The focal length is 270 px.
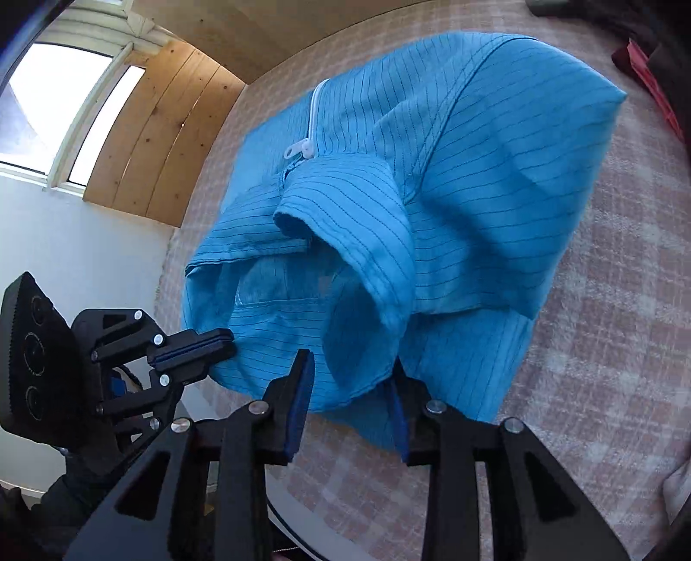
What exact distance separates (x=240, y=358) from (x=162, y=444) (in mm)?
113

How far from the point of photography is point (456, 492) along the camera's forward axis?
0.045m

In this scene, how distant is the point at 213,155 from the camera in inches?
19.13

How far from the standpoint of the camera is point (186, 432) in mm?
62

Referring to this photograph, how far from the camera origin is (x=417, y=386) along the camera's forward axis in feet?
0.310

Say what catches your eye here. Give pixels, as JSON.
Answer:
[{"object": "garment", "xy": [454, 194]}]

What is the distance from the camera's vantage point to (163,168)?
0.469 metres

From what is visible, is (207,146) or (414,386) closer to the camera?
(414,386)

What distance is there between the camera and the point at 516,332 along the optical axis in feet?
0.333

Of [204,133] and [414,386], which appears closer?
[414,386]

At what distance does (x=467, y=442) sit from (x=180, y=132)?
724 mm

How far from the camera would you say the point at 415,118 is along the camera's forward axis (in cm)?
10.8

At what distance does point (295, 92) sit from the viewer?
0.312 m

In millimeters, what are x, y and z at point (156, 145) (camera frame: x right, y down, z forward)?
(-447, -335, 437)

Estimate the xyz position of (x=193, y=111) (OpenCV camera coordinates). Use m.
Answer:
(-0.376, -0.430, 0.461)

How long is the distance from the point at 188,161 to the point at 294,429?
66.1cm

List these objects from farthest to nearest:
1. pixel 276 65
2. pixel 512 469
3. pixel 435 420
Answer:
pixel 276 65 → pixel 435 420 → pixel 512 469
